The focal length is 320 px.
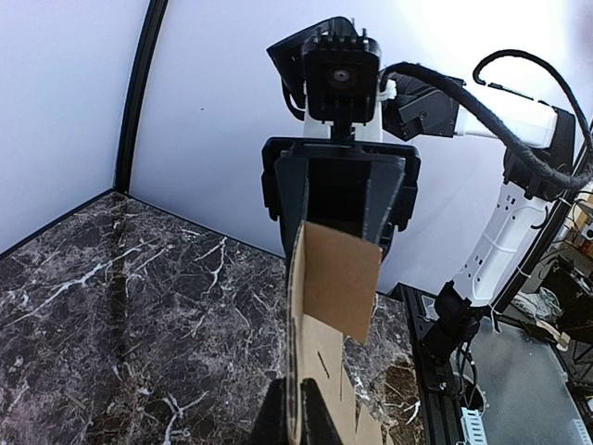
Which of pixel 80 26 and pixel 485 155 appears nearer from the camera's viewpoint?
pixel 80 26

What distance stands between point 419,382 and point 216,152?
1.970 feet

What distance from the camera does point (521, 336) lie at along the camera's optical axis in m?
0.662

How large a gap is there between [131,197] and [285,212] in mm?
630

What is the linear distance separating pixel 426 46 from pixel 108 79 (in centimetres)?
63.6

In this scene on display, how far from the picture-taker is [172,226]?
625 millimetres

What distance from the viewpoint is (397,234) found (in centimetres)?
67.6

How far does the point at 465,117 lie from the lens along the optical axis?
0.852 feet

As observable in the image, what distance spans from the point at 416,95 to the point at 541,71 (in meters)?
0.523

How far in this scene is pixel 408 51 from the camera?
1.695 feet

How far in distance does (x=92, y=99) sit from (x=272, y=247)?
51.4 centimetres

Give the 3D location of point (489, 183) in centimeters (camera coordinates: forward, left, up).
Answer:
(59.5, -43.7, 8.9)

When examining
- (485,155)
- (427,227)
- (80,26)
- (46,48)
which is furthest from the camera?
(427,227)

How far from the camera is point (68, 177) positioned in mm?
524

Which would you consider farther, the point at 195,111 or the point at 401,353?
the point at 195,111

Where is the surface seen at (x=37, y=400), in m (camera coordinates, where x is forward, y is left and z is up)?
(0.234, 0.276, -0.194)

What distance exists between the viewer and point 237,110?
0.625 meters

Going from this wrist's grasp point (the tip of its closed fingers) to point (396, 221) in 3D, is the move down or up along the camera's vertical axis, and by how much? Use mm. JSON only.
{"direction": "up", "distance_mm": 56}

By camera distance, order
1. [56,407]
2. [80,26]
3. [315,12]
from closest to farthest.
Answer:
[56,407] → [80,26] → [315,12]

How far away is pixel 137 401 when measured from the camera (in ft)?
0.965

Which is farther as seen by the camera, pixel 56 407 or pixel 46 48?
pixel 46 48

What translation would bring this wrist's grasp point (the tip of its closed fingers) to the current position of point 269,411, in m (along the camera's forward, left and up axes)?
(-0.021, 0.007, 0.006)

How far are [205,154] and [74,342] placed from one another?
18.61 inches

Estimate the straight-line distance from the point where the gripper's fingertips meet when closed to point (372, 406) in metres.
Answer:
0.381

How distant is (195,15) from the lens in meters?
0.554

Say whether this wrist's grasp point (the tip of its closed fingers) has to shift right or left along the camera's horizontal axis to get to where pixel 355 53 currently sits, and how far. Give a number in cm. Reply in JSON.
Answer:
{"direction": "right", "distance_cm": 2.6}

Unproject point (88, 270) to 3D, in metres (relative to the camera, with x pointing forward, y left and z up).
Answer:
(0.436, 0.321, -0.074)
